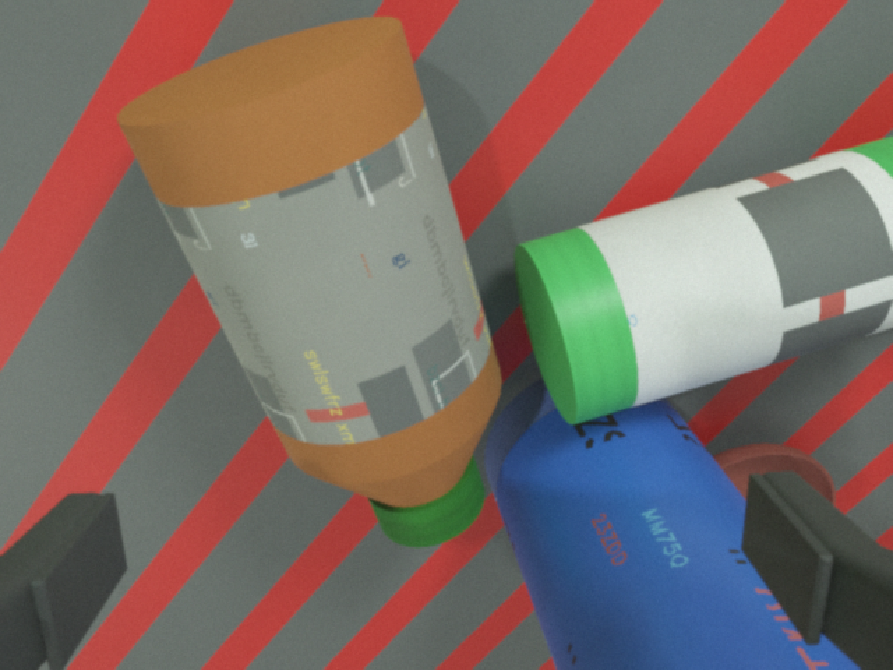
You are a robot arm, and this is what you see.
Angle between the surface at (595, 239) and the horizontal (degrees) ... 85 degrees
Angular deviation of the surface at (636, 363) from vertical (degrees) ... 87 degrees
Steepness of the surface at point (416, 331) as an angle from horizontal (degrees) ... 25 degrees
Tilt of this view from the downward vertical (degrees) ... 32 degrees
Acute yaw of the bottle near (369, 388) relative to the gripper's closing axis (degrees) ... 76 degrees
